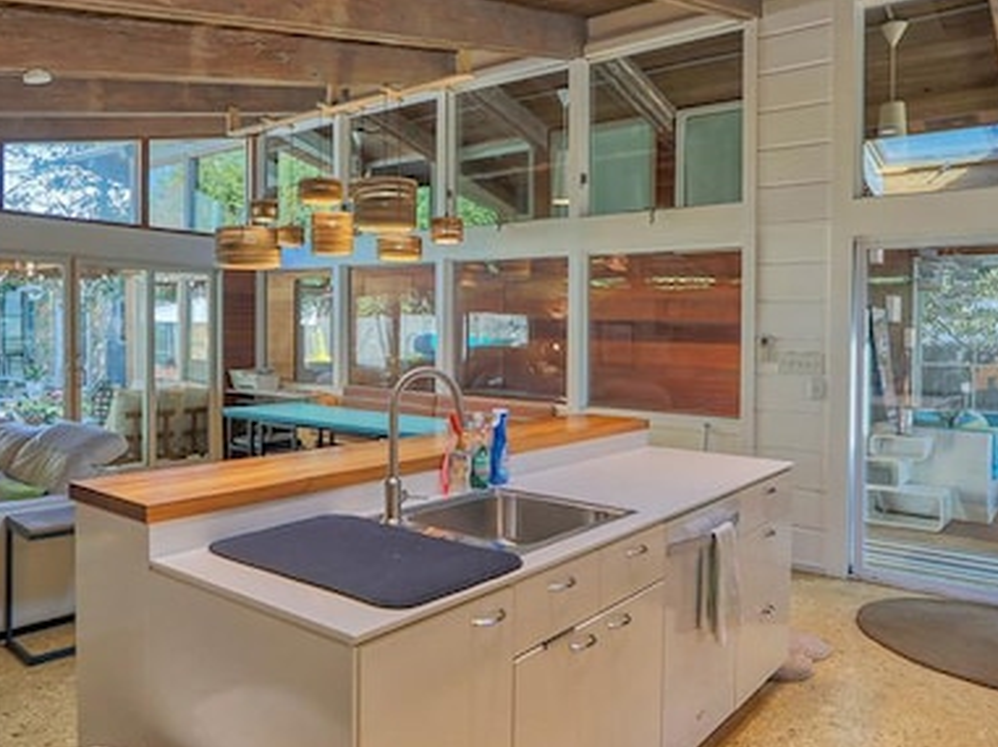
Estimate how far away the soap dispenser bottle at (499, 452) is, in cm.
267.4
